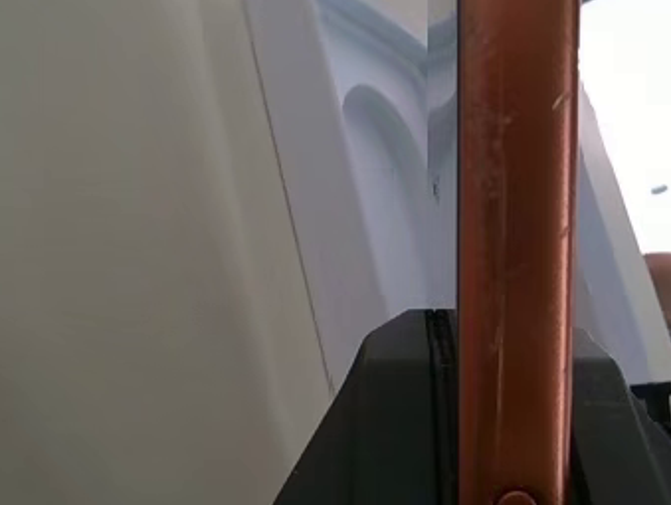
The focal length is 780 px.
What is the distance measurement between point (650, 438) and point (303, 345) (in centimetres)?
14.8

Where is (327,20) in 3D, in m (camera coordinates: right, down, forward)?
(-0.002, -0.082, 0.278)

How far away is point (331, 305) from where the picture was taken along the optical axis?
22.6cm

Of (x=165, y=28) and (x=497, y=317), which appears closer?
(x=497, y=317)

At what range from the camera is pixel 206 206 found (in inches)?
7.69

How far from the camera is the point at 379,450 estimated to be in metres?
0.067

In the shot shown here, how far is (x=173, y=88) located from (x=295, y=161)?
46 millimetres

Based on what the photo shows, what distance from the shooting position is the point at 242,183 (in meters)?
0.211

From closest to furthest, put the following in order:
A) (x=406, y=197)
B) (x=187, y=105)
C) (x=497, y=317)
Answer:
1. (x=497, y=317)
2. (x=187, y=105)
3. (x=406, y=197)

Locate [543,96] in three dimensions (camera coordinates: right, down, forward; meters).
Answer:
(0.016, -0.012, 0.061)

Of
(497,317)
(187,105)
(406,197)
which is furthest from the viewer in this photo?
(406,197)

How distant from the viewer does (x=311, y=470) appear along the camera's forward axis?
0.068 meters

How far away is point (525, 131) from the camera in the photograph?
61 mm

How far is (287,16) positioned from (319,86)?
2.5cm

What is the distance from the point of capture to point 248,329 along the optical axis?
0.194m

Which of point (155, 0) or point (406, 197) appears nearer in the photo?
point (155, 0)

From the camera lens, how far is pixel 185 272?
0.181 metres

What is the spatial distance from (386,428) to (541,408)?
0.051 feet

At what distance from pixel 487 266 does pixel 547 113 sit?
13 millimetres

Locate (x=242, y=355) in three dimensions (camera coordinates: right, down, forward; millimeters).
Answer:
(-22, 25, 188)

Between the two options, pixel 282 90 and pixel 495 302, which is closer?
pixel 495 302

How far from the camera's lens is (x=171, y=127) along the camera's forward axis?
0.194 metres

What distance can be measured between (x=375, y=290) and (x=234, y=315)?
0.062 meters
